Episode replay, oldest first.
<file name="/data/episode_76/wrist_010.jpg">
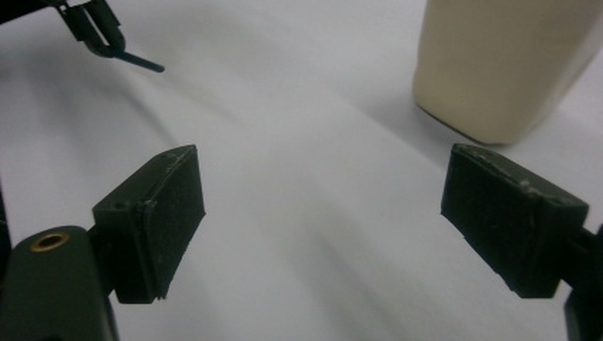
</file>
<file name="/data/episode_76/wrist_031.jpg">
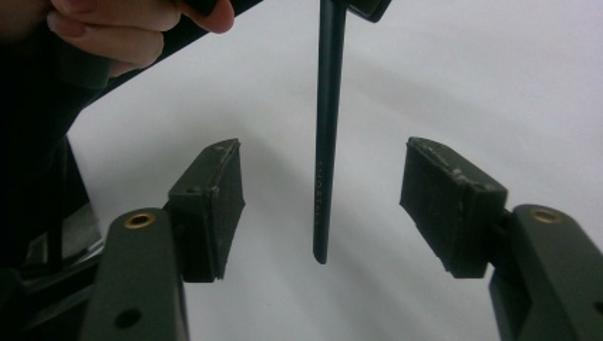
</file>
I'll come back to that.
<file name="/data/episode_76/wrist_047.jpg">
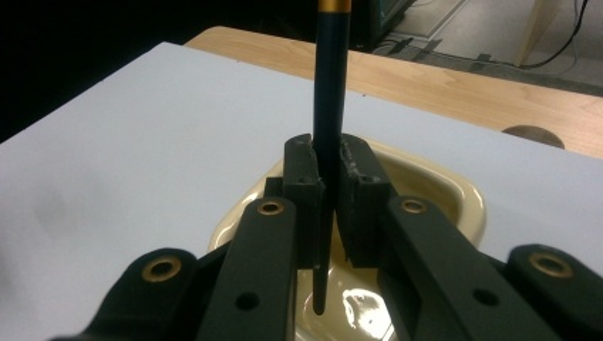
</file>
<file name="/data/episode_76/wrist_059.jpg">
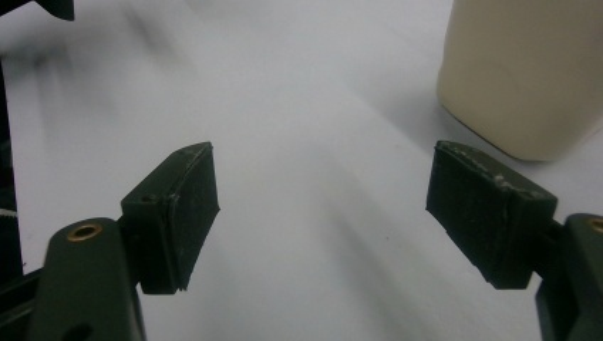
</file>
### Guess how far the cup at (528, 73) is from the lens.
It's roughly 0.133 m from the lens.

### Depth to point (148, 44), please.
Maybe 0.314 m.

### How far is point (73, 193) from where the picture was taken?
Looks like 0.221 m.

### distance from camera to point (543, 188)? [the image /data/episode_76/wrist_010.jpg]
About 0.071 m.

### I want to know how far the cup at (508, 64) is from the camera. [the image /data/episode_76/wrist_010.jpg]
Estimated at 0.157 m.

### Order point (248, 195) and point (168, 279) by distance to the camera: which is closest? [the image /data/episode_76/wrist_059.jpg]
Point (168, 279) is closer.

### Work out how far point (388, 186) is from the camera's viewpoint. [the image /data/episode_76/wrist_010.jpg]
Roughly 0.185 m.

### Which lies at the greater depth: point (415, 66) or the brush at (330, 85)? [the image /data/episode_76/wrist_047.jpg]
Point (415, 66) sits farther back.

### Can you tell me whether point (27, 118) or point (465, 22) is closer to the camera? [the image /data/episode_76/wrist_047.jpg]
Point (27, 118) is nearer the lens.

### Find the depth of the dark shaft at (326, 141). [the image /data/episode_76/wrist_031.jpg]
0.095 m, roughly.

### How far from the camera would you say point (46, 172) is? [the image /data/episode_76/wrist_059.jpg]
The camera is 0.239 m from point (46, 172).

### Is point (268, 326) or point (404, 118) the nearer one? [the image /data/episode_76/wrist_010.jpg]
The closer one is point (268, 326).

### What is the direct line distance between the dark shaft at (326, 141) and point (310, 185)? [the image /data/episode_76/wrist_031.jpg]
About 0.112 m.

